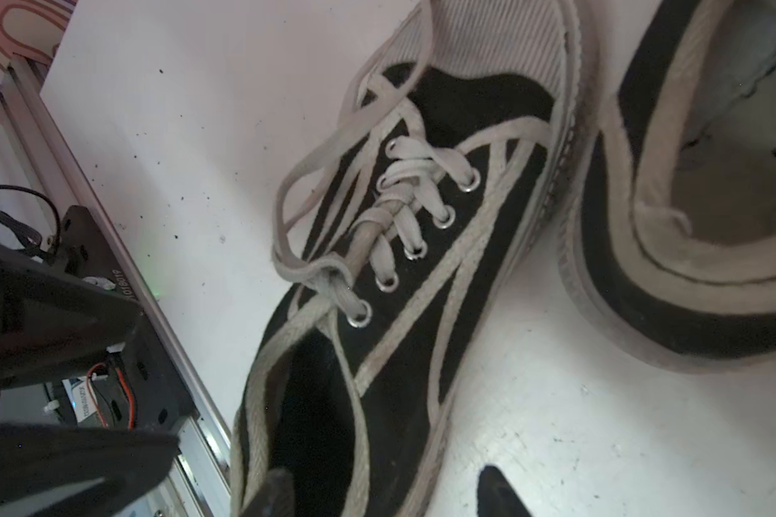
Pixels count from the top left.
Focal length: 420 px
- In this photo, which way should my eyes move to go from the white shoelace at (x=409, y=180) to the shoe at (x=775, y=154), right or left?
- Right.
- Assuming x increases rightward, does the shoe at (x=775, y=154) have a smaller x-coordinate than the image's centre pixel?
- No.
